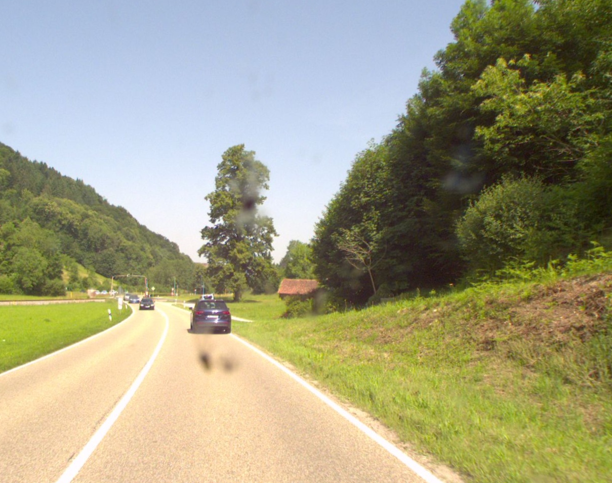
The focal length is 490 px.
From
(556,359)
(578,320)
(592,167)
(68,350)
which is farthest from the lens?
(592,167)

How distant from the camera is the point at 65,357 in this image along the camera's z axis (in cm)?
1256

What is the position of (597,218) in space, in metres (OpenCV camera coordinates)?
(7.86, -0.52, 15.57)

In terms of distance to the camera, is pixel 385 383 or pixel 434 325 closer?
pixel 385 383

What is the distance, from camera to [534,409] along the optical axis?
661 cm

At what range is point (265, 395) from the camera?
766 cm

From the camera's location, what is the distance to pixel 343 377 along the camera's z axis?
9.00 m

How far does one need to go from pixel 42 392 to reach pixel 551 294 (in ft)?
31.1

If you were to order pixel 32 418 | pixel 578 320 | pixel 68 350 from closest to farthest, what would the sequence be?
pixel 32 418 < pixel 578 320 < pixel 68 350

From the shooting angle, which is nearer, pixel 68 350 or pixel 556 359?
pixel 556 359

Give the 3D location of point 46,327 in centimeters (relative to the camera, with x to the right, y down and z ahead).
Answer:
(-1890, 606, 3248)

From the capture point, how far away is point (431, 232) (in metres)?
27.7

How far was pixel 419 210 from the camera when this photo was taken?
27.3 metres

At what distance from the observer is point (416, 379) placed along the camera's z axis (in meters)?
8.23

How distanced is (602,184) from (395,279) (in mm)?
13463

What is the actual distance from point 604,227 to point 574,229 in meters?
0.67

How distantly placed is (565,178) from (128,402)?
18.6 metres

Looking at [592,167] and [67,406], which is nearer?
[67,406]

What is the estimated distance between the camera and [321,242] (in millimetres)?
31424

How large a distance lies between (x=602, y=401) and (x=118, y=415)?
608cm

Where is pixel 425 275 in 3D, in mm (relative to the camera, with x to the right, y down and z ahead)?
(8933, 2812, 40798)

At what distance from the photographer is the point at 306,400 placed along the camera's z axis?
7429mm

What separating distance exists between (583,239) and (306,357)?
8.84 metres
